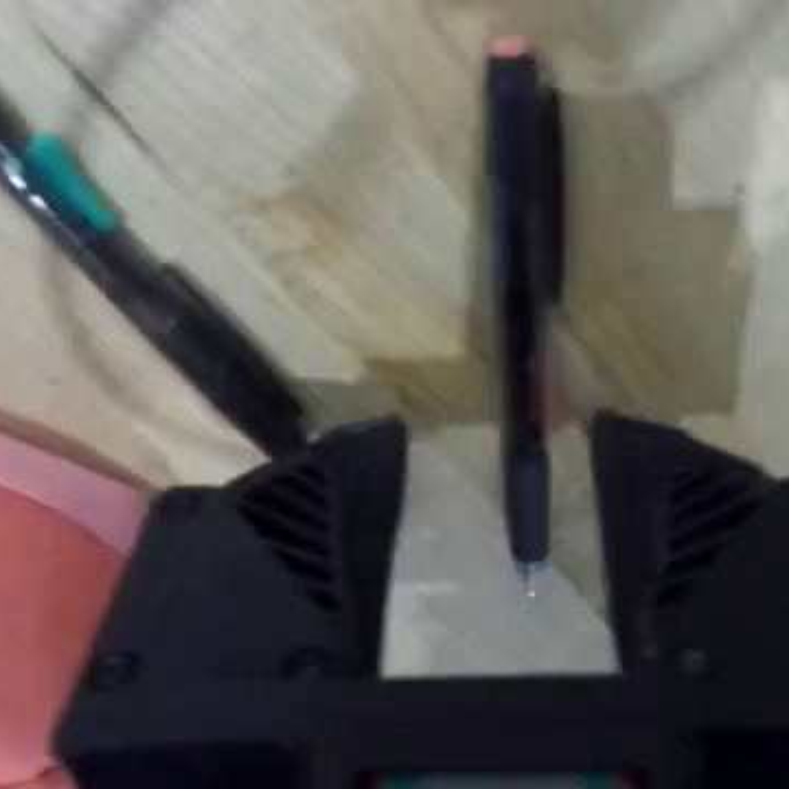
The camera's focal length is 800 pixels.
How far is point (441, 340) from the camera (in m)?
0.195
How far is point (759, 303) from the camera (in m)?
0.191
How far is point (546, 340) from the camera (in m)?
0.192
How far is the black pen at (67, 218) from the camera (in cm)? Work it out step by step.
Physical span ≈ 1.4 cm
Opposite edges: (50, 236), (97, 189)
Apparent span = √((97 - 50)² + (236 - 189)²) = 66 px
Distance from the camera = focal length · physical span / apparent span = 800 · 1.4 / 66 = 17.0 cm
